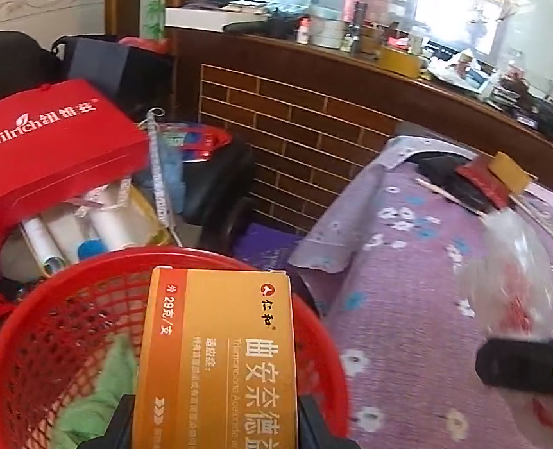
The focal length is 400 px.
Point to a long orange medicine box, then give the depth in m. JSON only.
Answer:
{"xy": [215, 428], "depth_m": 0.092}

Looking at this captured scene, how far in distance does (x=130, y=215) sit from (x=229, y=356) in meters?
0.67

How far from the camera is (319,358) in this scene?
9.07 inches

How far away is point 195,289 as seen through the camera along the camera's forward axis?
0.396 ft

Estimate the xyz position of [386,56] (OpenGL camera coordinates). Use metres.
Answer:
(0.274, 0.415, -0.879)

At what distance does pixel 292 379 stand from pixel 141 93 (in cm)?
111.4

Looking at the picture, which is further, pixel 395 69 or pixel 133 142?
pixel 395 69

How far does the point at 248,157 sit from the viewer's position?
3.626ft

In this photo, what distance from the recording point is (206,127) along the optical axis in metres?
1.07

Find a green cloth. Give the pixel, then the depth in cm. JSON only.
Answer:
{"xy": [100, 396], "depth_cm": 22.7}

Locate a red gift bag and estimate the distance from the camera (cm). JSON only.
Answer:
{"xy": [49, 152], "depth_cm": 65.8}

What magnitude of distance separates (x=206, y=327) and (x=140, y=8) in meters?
1.43

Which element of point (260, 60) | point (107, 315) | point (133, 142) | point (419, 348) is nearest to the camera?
point (107, 315)

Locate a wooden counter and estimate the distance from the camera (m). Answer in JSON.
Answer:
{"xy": [350, 88], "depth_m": 0.951}

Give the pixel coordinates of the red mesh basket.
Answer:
(42, 345)

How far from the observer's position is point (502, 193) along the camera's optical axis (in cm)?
49.9

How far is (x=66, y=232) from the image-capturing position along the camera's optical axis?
67.3cm

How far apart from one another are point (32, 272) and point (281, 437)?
0.71 meters

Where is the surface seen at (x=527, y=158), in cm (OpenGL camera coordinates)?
(64.0, 19.9, -85.6)

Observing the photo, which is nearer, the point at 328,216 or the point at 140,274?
the point at 140,274

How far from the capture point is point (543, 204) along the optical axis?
62.5 centimetres

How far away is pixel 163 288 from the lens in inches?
4.67
